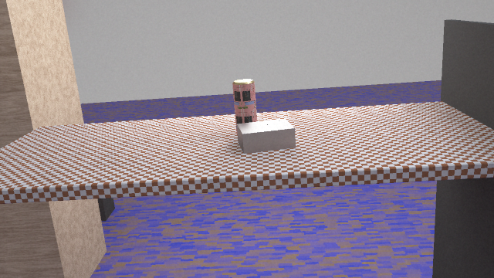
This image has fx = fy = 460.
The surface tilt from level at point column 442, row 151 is 0°.
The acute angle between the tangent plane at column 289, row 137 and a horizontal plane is 90°.
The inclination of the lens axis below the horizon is 16°.
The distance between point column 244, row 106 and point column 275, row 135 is 0.14 m.
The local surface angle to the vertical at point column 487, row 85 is 0°.
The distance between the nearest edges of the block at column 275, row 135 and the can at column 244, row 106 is 0.03 m.
